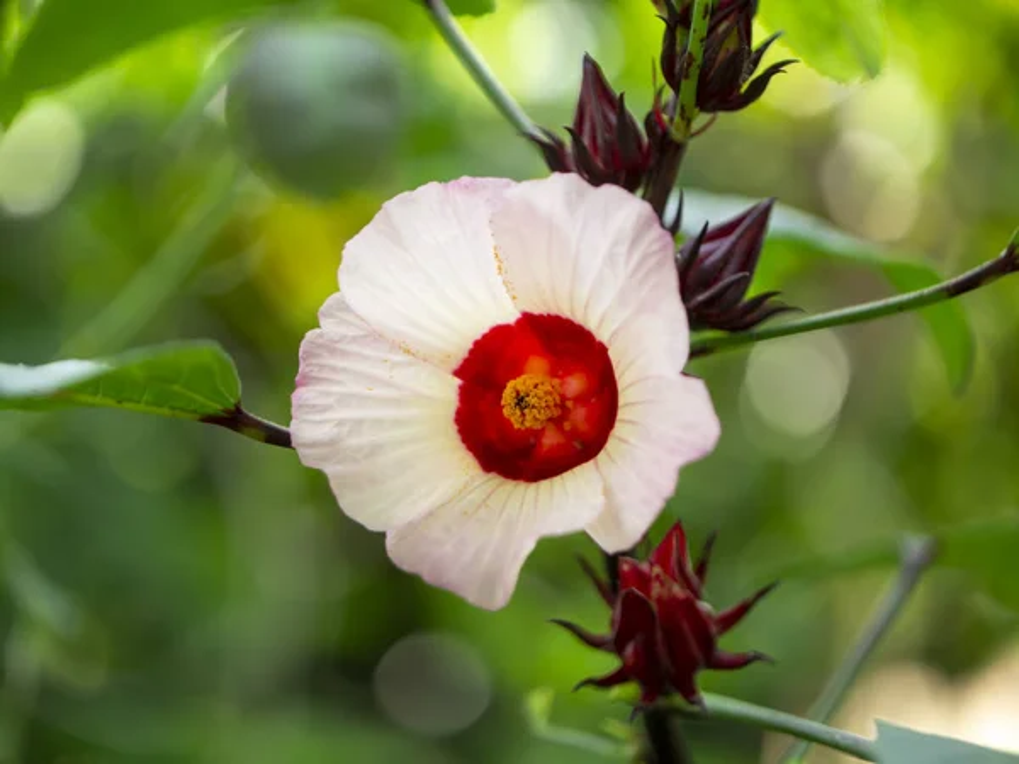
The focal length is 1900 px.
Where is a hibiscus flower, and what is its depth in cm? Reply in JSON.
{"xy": [503, 376], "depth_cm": 39.8}
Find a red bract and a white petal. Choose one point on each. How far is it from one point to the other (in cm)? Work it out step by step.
Red bract: pixel (666, 623), depth ≈ 37.8 cm
White petal: pixel (376, 421), depth ≈ 37.6 cm
Offset across the image ≈ 7.0 cm
Depth offset = 37.8 − 37.6 = 0.2 cm
Distance = √(offset across the image² + depth offset²) = √(7.0² + 0.2²) = 7.0 cm
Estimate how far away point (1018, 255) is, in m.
0.391
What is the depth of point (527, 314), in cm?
38.4
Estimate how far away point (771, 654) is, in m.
0.848
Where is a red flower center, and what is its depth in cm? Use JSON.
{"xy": [535, 398], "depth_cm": 39.7}
